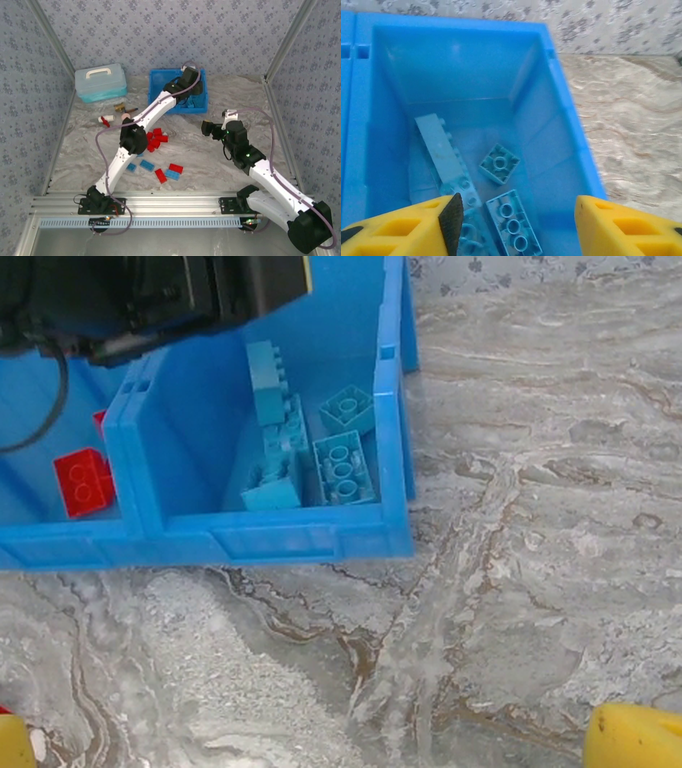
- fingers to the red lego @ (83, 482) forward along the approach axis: 333 mm
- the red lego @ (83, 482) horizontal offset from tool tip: Left 167 mm
